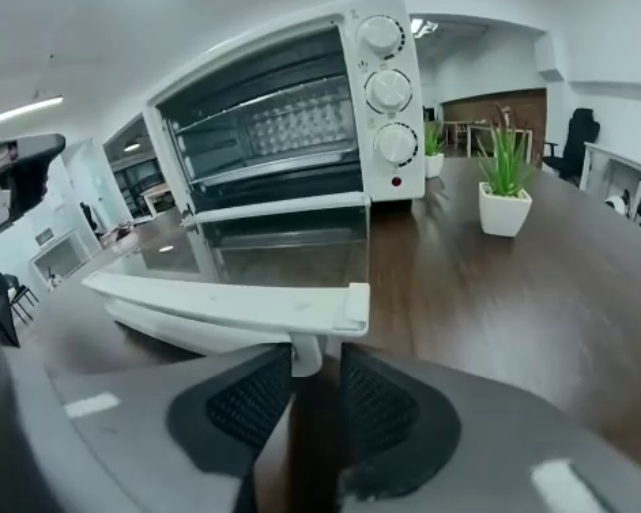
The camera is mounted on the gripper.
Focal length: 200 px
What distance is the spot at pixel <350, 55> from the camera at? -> Approx. 17.1 cm.
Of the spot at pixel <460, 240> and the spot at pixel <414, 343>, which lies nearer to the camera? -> The spot at pixel <414, 343>.
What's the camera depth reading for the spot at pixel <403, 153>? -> Approx. 22.2 cm.
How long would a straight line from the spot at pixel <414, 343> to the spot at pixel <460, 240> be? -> Approx. 14.6 cm.
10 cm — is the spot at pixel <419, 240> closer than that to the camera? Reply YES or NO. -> NO.
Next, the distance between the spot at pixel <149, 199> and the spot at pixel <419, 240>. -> Approx. 317.8 cm.
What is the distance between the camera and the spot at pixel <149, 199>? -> Approx. 218.6 cm.
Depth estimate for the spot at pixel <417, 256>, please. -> Approx. 20.1 cm.
